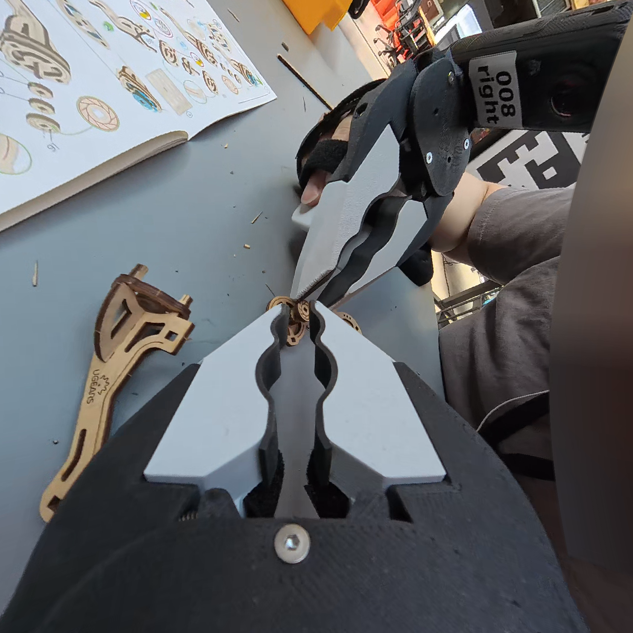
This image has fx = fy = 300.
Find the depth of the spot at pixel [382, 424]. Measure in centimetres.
7.5 centimeters
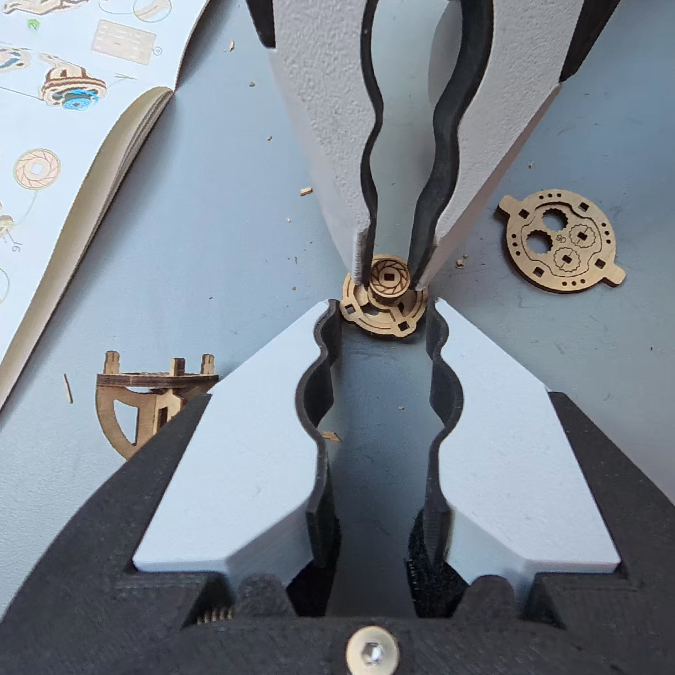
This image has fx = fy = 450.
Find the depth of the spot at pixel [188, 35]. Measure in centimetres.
19.1 centimeters
